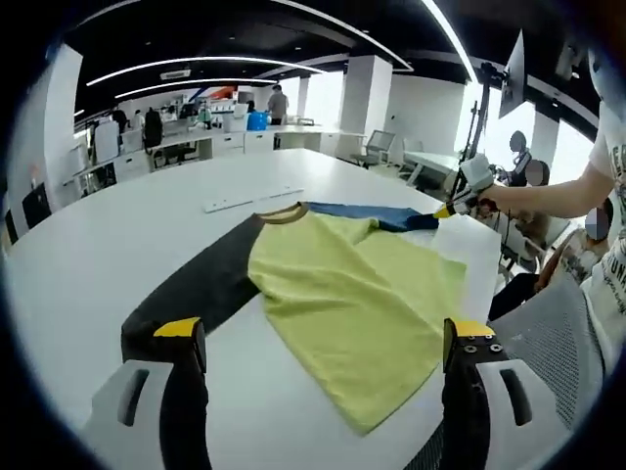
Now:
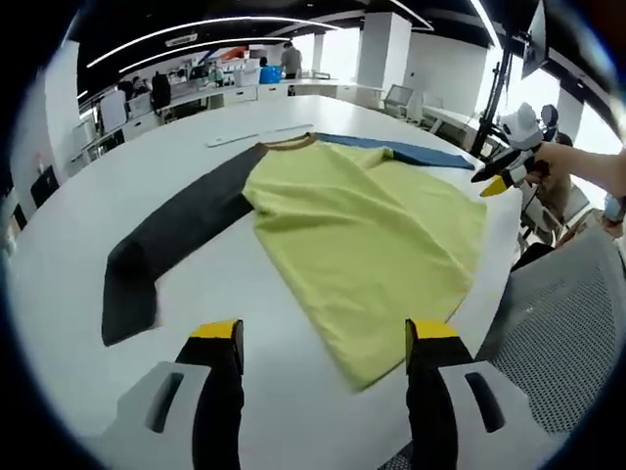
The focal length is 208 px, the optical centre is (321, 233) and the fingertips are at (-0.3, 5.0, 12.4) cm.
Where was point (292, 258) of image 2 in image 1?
[302, 340]
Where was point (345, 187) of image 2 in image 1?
[339, 269]
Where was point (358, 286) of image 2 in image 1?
[358, 360]
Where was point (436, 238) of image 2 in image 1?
[419, 311]
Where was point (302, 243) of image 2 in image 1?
[308, 327]
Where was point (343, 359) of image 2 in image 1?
[349, 414]
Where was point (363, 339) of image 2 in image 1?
[364, 398]
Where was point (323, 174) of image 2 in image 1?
[317, 254]
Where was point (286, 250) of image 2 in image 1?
[295, 333]
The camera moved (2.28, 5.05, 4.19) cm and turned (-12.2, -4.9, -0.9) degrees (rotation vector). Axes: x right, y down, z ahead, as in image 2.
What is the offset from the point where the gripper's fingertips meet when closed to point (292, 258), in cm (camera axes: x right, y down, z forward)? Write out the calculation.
In image 1: (302, 340)
Lens distortion: too large to triangulate
Estimated depth ~ 19.5 cm
Right of the camera = (x - centre x) * depth / focal length = (292 - 321) * 19.5 / 208 = -2.7 cm
Down from the camera = (y - centre y) * depth / focal length = (258 - 233) * 19.5 / 208 = 2.3 cm
Offset = (right, down, depth) - fingertips = (-2.7, 2.3, 19.5) - (-0.3, 5.0, 12.4) = (-2.4, -2.7, 7.1) cm
Between the fingers? no
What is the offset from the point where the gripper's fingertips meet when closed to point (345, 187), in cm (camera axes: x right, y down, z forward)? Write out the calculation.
In image 1: (339, 269)
Lens distortion: small
Corrected for the turn = (339, 269) rotated by (12.2, 4.9, 0.9) degrees = (357, 225)
Parallax in y = 225 - 187 = 38 px
Pixels from centre = 225 - 233 = -8 px
Depth = (focal length * move down - pixels from centre * move ahead) / parallax = (208 * 5.05 - (-8) * 4.19) / 38 = (1050.4 - (-33.52)) / 38 = 1083.92 / 38 = 28.5 cm
Right of the camera = (x - centre x) * depth / focal length = (345 - 321) * 28.5 / 208 = 3.3 cm
Down from the camera = (y - centre y) * depth / focal length = (187 - 233) * 28.5 / 208 = -6.3 cm
Offset = (right, down, depth) - fingertips = (3.3, -6.3, 28.5) - (-0.3, 5.0, 12.4) = (3.6, -11.3, 16.1) cm
Between the fingers? no
